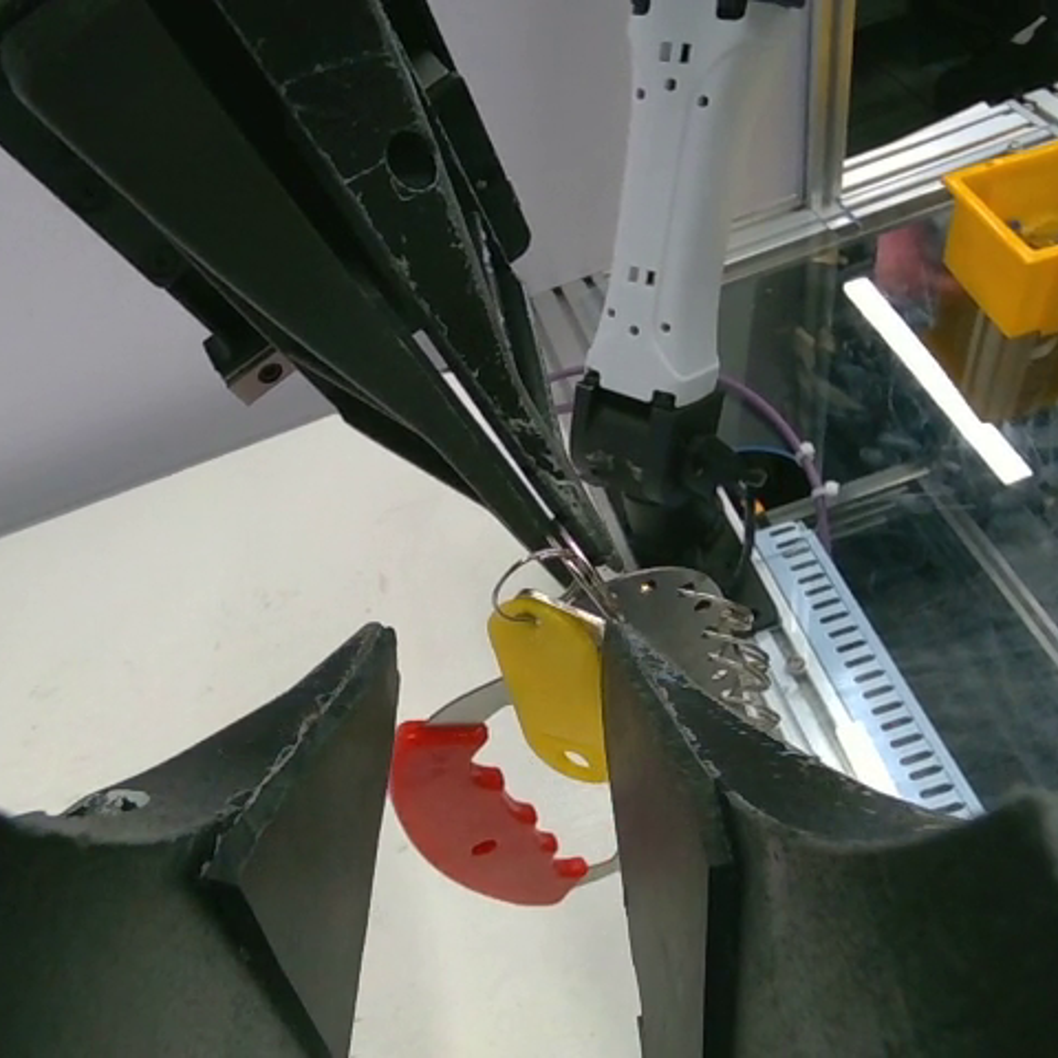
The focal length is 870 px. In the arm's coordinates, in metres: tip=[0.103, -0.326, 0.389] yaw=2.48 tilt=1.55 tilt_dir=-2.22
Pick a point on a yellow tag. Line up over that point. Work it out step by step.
Yellow tag: pixel (547, 649)
Where the gripper would land: (543, 722)
Gap right in the picture ≈ 0.005 m
Gap up in the picture ≈ 0.006 m
Picture right, in the arm's axes = (cos(yaw), sin(yaw)) = (cos(2.48), sin(2.48)) = (-0.789, 0.614)
Picture up, in the arm's axes = (-sin(yaw), cos(yaw)) = (-0.614, -0.789)
Move = gap right × picture right + gap up × picture up = 0.005 × (-0.789, 0.614) + 0.006 × (-0.614, -0.789) = (-0.008, -0.002) m
Goal = tip + move = (0.103, -0.326) + (-0.008, -0.002) = (0.095, -0.328) m
Distance to move = √((-0.008)² + (-0.002)²) = 0.008 m
Lined up to begin with (within 0.02 m)? 0.008 < 0.02, so yes
